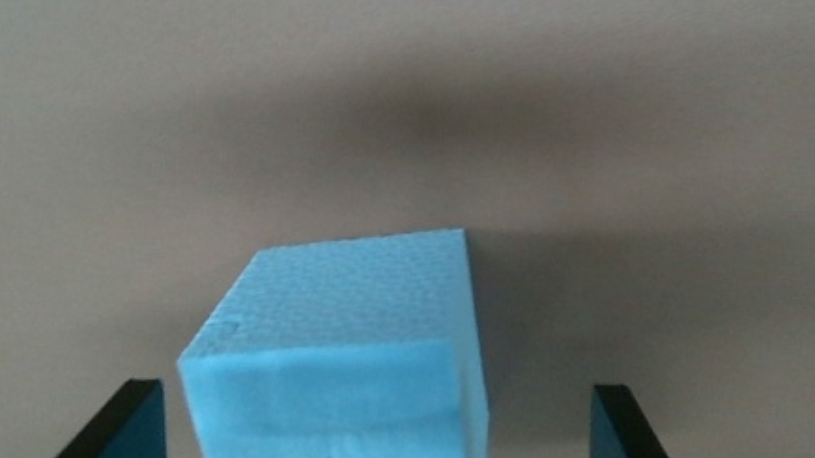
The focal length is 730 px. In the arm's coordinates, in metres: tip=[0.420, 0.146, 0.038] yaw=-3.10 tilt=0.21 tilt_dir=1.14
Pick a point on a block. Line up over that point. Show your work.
Block: at (348, 406)
Where the gripper would land: (380, 397)
Gap right in the image ≈ -0.001 m
Gap up in the image ≈ 0.016 m
Image right, in the arm's axes = (cos(yaw), sin(yaw)) = (cos(-3.10), sin(-3.10)) = (-0.999, -0.042)
Image up, in the arm's axes = (-sin(yaw), cos(yaw)) = (0.042, -0.999)
Move = gap right × image right + gap up × image up = -0.001 × (-0.999, -0.042) + 0.016 × (0.042, -0.999) = (0.002, -0.016) m
Goal = tip + move = (0.420, 0.146) + (0.002, -0.016) = (0.422, 0.130) m
Distance to move = √(0.002² + (-0.016)²) = 0.016 m
Lined up before moving (within 0.02 m)? 0.016 < 0.02, so yes
